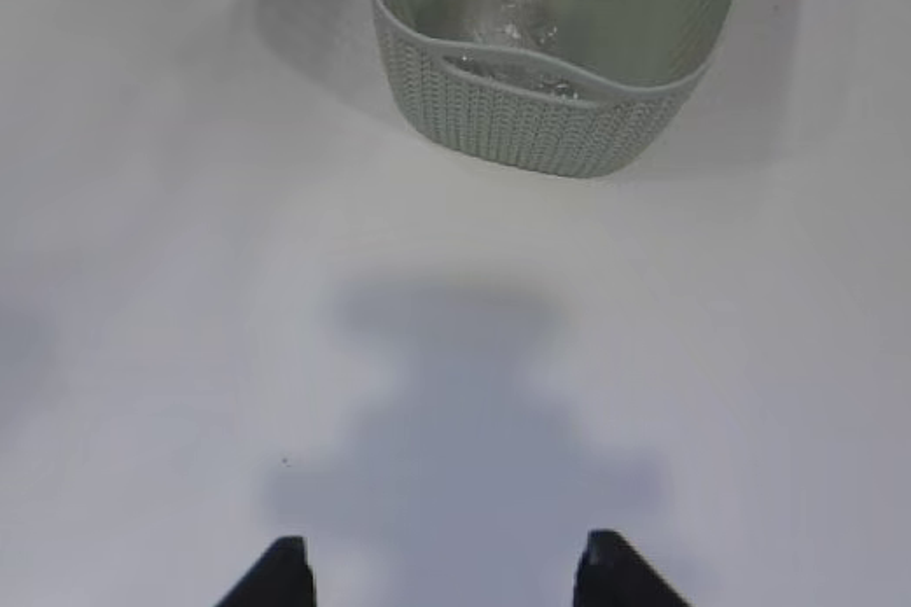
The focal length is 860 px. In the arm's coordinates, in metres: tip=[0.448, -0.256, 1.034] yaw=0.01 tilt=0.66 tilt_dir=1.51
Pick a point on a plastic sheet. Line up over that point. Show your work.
Plastic sheet: pixel (502, 18)
Spot straight below the gripper: (401, 577)
Offset right in the picture ≈ 0.049 m
Offset up in the picture ≈ 0.263 m
Picture right, in the arm's axes = (cos(yaw), sin(yaw)) = (cos(0.01), sin(0.01)) = (1.000, 0.010)
Picture up, in the arm's axes = (-sin(yaw), cos(yaw)) = (-0.010, 1.000)
Move = offset right × picture right + offset up × picture up = 0.049 × (1.000, 0.010) + 0.263 × (-0.010, 1.000) = (0.046, 0.263) m
Goal = tip + move = (0.448, -0.256) + (0.046, 0.263) = (0.494, 0.007) m
Distance to move = √(0.046² + 0.263²) = 0.267 m
Already lined up (within 0.02 m)? 0.267 ≥ 0.02, so no
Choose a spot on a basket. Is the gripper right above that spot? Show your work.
Basket: pixel (541, 105)
Spot straight below the gripper: (401, 577)
Offset right in the picture ≈ 0.058 m
Offset up in the picture ≈ 0.191 m
Picture right, in the arm's axes = (cos(yaw), sin(yaw)) = (cos(0.01), sin(0.01)) = (1.000, 0.010)
Picture up, in the arm's axes = (-sin(yaw), cos(yaw)) = (-0.010, 1.000)
Move = offset right × picture right + offset up × picture up = 0.058 × (1.000, 0.010) + 0.191 × (-0.010, 1.000) = (0.056, 0.192) m
Goal = tip + move = (0.448, -0.256) + (0.056, 0.192) = (0.504, -0.064) m
Distance to move = √(0.056² + 0.192²) = 0.200 m
Lined up (within 0.02 m)? 0.200 ≥ 0.02, so no
